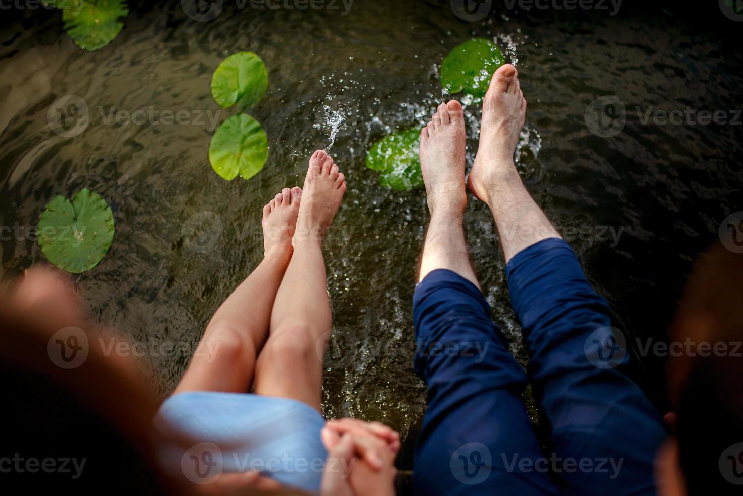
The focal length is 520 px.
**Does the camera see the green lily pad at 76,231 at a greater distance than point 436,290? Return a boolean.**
true

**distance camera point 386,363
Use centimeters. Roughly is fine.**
around 90 cm

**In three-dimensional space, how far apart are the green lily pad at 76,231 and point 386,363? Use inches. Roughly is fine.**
around 28 in

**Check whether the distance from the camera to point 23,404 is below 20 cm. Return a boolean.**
false

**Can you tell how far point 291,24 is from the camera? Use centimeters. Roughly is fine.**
around 123 cm

